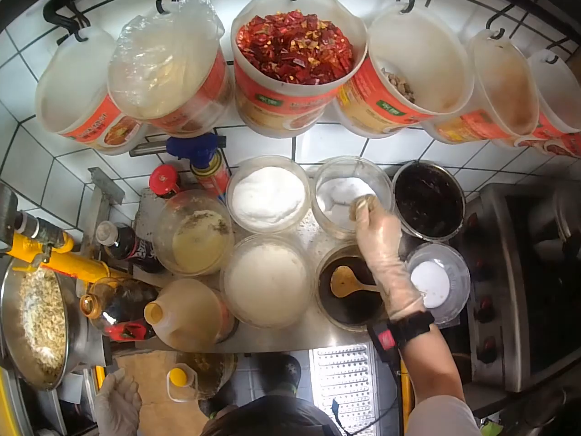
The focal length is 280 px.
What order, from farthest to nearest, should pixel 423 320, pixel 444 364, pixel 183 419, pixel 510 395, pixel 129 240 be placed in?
pixel 183 419, pixel 510 395, pixel 129 240, pixel 423 320, pixel 444 364

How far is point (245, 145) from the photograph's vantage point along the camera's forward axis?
652 mm

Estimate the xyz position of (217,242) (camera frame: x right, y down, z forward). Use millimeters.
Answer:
(-165, 54, 615)

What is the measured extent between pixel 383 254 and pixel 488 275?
2.014 feet

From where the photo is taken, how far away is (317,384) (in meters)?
1.198

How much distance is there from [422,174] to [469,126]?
1.254 feet

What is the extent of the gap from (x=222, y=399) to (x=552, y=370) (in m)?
1.437

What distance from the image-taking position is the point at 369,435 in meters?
1.081

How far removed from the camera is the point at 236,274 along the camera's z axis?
55.0 cm

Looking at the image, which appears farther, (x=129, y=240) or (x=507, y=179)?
(x=507, y=179)

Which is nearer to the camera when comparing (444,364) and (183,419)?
(444,364)

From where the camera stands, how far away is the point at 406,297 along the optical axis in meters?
0.378

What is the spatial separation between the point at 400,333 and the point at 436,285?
0.957 ft

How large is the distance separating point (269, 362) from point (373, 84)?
1.289 m

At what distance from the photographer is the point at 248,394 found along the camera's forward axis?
116.6 cm

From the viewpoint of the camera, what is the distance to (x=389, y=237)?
40.9cm

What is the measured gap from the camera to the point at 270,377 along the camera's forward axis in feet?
3.891

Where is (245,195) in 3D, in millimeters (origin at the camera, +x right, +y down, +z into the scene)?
(-99, -49, 606)

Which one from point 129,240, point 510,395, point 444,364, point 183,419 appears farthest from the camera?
point 183,419

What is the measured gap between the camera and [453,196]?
1.975 ft

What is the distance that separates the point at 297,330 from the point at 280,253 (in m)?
0.554

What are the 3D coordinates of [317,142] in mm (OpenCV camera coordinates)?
(62, -182, 659)
